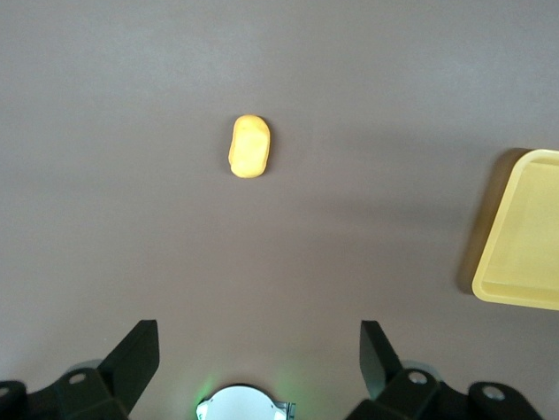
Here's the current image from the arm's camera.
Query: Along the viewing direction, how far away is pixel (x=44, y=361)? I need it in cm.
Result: 70.1
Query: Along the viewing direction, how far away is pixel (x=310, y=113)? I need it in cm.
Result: 51.8
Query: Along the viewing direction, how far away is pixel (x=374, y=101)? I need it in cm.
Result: 50.7
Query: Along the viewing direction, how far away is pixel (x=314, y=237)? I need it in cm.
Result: 58.0
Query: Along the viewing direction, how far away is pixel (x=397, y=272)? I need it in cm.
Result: 59.1
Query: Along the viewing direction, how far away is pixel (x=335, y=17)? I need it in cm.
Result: 47.5
